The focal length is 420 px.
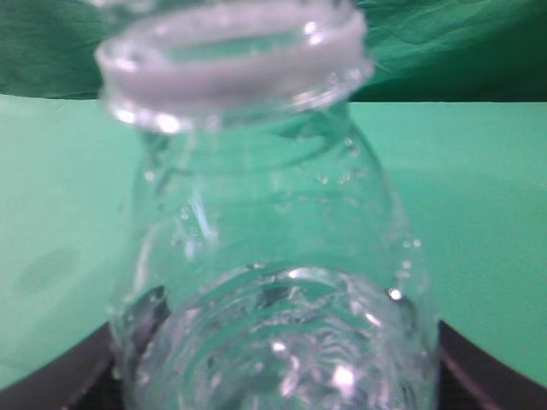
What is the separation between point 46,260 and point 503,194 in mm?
307

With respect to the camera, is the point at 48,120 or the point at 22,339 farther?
the point at 48,120

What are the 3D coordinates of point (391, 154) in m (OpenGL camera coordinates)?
(0.095, 0.029, -0.343)

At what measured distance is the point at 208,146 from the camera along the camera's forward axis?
400mm

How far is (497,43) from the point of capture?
396 mm

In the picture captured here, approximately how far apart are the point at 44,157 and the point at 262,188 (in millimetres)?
243

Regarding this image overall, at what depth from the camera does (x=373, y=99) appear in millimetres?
455

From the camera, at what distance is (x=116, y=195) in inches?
13.62

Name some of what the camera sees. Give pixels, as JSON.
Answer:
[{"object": "bottle", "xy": [266, 240]}]

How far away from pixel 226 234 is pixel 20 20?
487 mm

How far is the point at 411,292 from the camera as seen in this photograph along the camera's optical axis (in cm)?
22.2

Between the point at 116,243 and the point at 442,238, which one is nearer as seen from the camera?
the point at 442,238

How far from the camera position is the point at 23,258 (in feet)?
0.950

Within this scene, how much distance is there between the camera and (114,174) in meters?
0.377

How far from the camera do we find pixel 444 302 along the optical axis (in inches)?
8.39

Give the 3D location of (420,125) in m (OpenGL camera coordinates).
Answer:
(0.131, 0.058, -0.379)

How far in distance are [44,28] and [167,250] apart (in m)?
0.441
